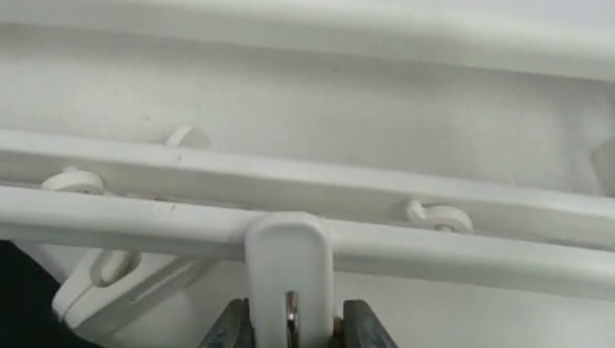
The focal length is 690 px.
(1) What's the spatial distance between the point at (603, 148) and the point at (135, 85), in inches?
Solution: 4.9 in
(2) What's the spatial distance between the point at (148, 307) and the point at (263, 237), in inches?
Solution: 1.5 in
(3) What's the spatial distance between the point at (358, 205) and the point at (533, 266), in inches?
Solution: 1.4 in
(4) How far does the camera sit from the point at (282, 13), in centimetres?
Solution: 14.8 cm
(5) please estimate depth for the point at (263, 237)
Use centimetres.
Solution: 12.0 cm
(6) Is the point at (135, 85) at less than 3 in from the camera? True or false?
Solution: false
